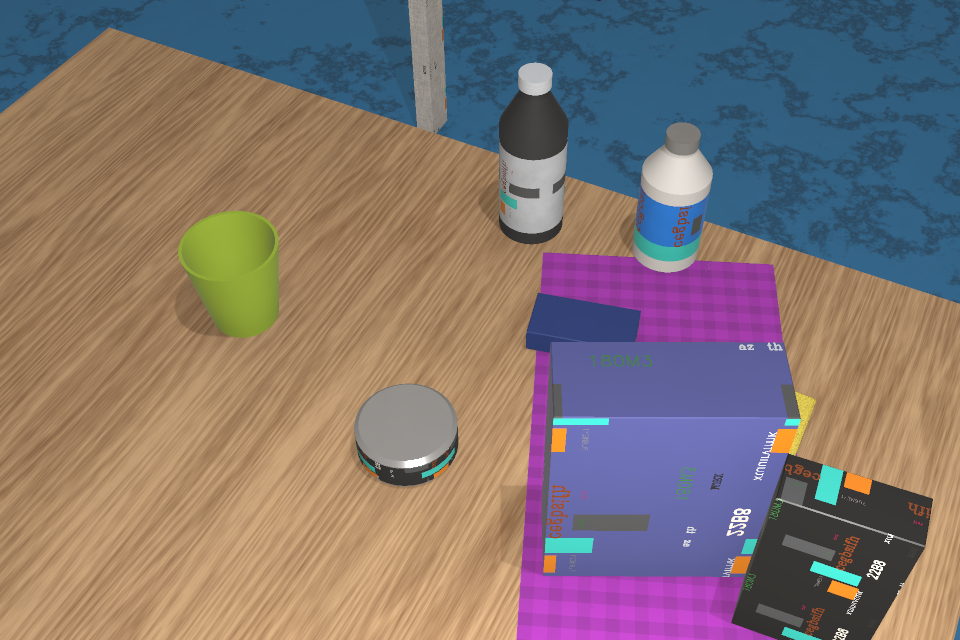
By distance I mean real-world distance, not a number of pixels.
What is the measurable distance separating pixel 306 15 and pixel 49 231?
197.7 centimetres

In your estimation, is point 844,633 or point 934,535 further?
point 934,535

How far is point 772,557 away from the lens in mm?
727

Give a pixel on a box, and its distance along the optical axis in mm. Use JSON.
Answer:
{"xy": [662, 455], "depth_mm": 712}

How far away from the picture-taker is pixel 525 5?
2.95 m

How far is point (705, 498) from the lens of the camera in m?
0.75

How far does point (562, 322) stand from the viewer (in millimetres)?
975

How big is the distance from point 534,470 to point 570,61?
204.7 centimetres

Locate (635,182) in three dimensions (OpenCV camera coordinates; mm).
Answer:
(353, -312, 2478)

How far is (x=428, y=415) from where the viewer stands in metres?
0.90

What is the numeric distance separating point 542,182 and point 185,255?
33.0 centimetres

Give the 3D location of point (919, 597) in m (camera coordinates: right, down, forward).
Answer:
(0.331, 0.209, 0.823)

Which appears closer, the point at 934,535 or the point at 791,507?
the point at 791,507

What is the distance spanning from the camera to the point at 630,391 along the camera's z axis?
69.5 centimetres

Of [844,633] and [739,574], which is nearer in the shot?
[844,633]

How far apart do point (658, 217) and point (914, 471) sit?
0.31 m

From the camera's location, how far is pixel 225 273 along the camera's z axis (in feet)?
3.34

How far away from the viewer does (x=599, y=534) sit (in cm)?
78.9
